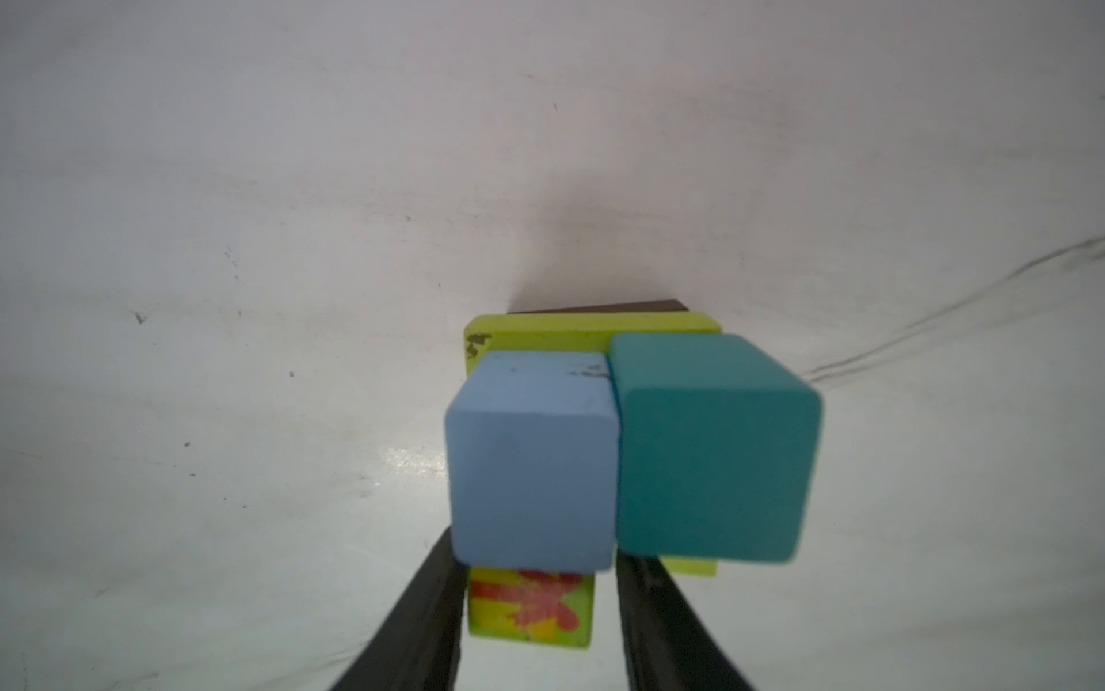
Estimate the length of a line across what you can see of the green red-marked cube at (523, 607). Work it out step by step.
True size ≈ 2.8 cm
Opposite edges: (469, 603), (592, 613)
Size in the image = sqrt((592 - 469)^2 + (613 - 603)^2) = 123 px
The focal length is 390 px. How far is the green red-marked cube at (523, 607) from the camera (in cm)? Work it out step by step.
Depth = focal length * true size / size in the image = 390 * 2.8 / 123 = 8.9 cm
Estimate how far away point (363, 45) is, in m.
0.120
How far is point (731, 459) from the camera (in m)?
0.061
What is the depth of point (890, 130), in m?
0.112
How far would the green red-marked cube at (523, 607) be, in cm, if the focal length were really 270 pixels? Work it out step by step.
Depth = focal length * true size / size in the image = 270 * 2.8 / 123 = 6.1 cm
